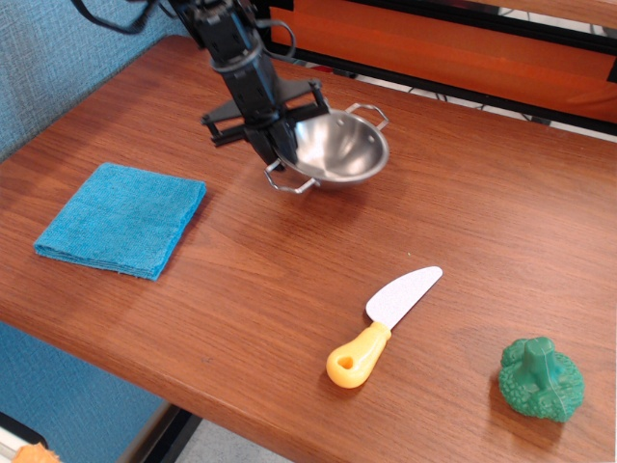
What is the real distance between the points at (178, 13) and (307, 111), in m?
0.123
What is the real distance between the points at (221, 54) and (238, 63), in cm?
1.4
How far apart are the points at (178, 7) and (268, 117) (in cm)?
11.3
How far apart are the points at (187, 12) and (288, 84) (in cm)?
9.3
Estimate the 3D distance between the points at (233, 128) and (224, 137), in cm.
1.1
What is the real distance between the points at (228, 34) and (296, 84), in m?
0.071
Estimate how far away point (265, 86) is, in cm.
44.0
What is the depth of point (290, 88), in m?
0.458
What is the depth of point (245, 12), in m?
0.403
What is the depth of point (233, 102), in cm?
47.3
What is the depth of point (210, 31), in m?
0.406
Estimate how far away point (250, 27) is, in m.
0.419
